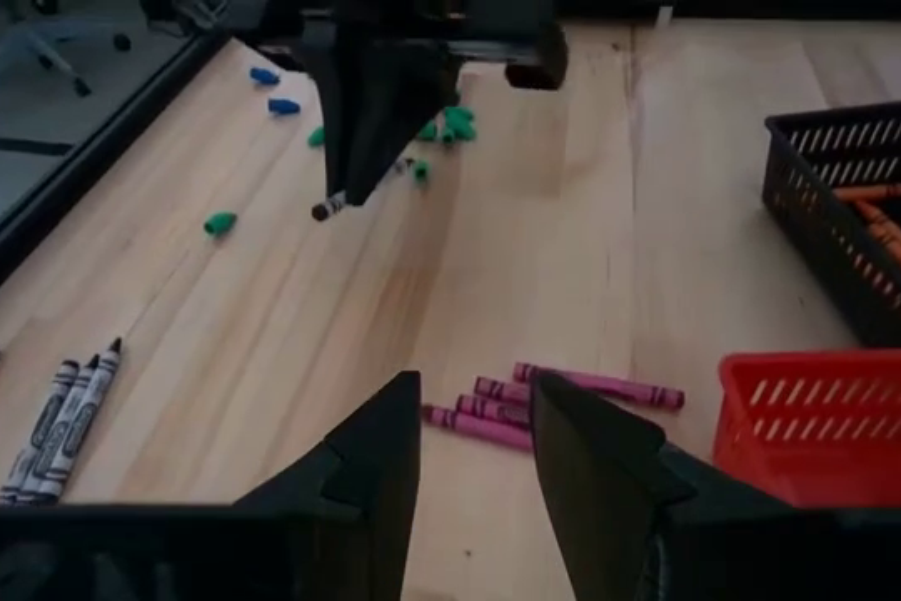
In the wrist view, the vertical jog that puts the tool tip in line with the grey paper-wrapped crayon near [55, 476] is 10.4 cm down.
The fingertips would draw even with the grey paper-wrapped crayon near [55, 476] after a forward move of 10.9 cm.
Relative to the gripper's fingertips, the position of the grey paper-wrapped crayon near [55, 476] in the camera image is lower.
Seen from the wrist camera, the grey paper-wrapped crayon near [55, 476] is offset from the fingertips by 18.7 cm left.
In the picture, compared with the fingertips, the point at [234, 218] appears higher.
